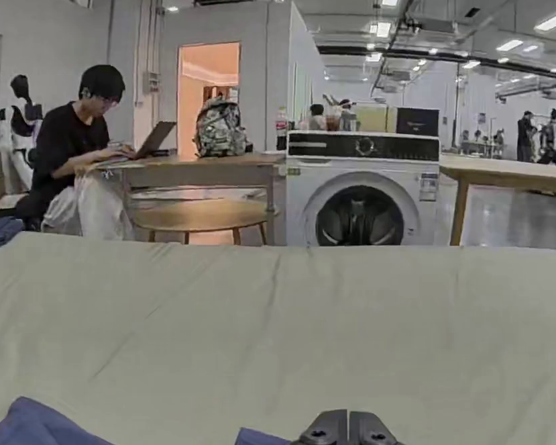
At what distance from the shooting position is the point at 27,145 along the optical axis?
3.378 m

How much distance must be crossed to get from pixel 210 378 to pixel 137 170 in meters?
1.385

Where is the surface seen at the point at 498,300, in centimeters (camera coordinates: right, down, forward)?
(38.4, 13.5, 58.1)

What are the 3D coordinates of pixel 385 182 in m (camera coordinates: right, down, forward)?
(0.397, -0.151, 1.381)

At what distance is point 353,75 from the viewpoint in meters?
7.750

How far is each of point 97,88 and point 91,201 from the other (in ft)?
1.749

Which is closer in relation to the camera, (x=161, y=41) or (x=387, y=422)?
(x=387, y=422)

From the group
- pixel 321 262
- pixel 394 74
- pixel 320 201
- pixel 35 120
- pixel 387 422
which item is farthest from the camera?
pixel 394 74

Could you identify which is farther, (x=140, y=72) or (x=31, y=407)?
(x=140, y=72)

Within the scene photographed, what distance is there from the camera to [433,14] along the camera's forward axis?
741.4 centimetres

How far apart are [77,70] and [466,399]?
21.597 feet

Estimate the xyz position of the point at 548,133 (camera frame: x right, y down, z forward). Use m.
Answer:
(4.529, -1.625, 5.262)

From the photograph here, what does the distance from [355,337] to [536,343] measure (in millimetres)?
266

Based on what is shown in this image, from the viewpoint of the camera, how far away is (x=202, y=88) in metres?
7.176

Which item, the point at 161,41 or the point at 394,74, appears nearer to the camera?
the point at 161,41

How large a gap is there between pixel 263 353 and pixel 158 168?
1301 millimetres

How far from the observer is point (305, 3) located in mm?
7713

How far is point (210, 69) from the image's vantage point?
6.790 metres

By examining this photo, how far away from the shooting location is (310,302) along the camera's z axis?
2.041 ft

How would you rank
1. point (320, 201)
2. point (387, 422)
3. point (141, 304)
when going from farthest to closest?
point (320, 201) → point (141, 304) → point (387, 422)

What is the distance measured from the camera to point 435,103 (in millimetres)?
7250

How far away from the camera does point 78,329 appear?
1.775ft

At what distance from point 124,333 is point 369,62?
26.837 feet
